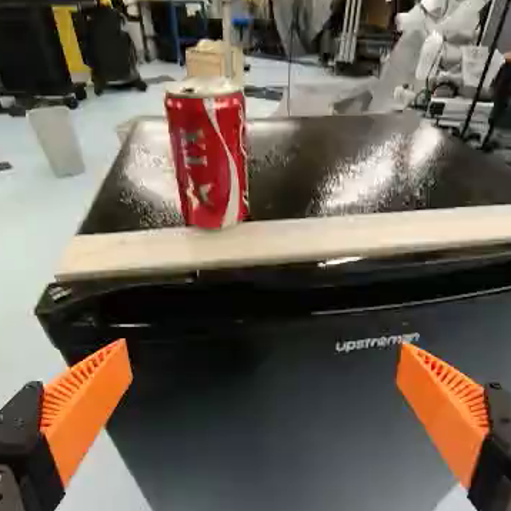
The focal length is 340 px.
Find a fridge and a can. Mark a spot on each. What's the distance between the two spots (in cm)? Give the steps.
Fridge: at (276, 451), depth ~ 37.8 cm
Can: at (209, 156), depth ~ 24.6 cm
Gap across the image ~ 28.7 cm
Depth gap = 37.8 - 24.6 = 13.2 cm
Straight-line distance = sqrt(gap across the image**2 + depth gap**2) = sqrt(28.7**2 + 13.2**2) = 31.6 cm
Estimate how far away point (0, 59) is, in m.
3.396
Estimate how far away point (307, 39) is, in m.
6.833
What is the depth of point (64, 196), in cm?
212.2
